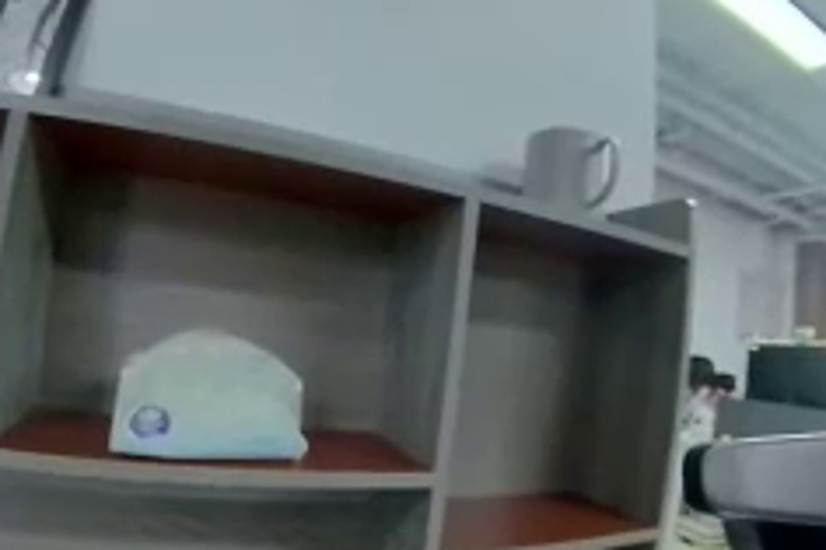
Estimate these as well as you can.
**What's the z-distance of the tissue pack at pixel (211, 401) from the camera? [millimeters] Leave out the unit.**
333

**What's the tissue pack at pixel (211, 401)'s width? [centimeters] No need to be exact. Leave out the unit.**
9

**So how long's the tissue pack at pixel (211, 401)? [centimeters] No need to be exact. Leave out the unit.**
12

